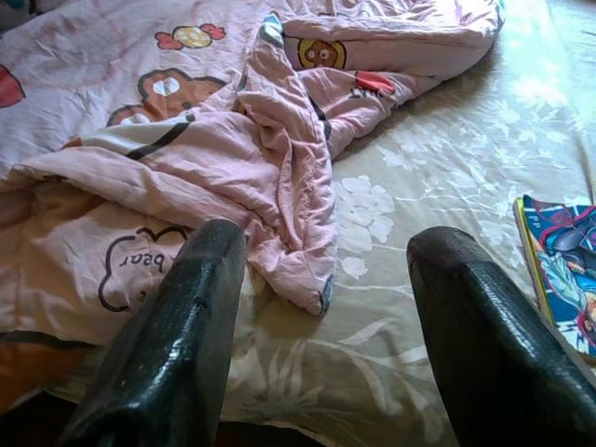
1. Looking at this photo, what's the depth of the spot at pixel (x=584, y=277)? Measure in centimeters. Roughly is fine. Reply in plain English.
About 43 centimetres from the camera.
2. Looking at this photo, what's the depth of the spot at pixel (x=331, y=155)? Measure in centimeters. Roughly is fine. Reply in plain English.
About 51 centimetres from the camera.
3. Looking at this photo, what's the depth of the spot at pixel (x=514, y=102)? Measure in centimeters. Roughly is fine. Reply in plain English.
About 64 centimetres from the camera.
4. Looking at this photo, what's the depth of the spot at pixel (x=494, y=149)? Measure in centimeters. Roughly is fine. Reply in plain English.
About 57 centimetres from the camera.
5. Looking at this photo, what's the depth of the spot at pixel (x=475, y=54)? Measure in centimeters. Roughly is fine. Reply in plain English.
About 63 centimetres from the camera.
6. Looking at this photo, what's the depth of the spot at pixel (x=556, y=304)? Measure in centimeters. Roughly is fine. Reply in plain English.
About 40 centimetres from the camera.
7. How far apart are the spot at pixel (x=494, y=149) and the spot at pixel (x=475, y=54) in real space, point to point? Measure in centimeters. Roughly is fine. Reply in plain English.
Just about 19 centimetres.
